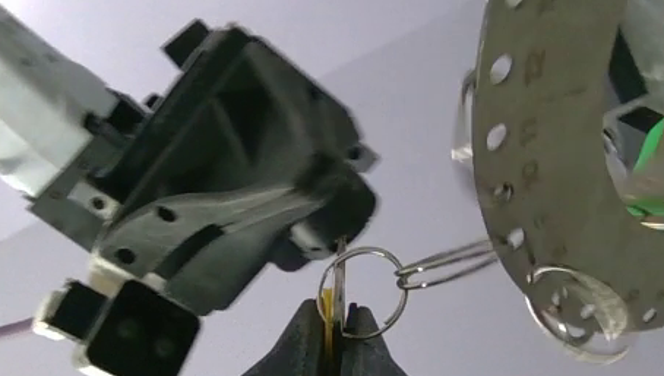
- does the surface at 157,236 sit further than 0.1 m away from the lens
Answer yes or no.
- Yes.
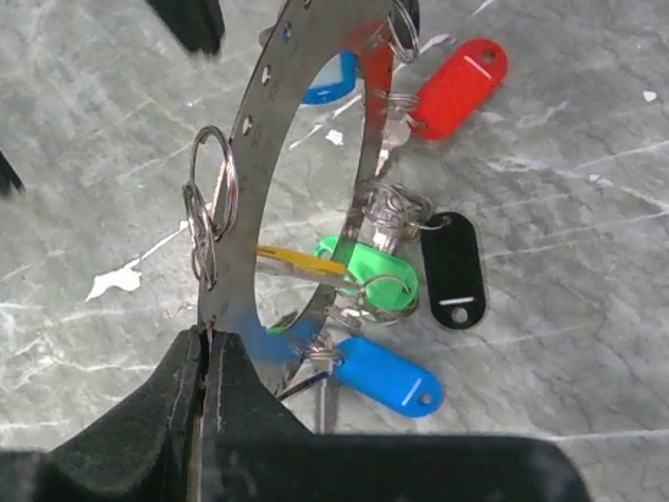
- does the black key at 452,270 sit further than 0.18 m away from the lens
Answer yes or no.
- Yes.
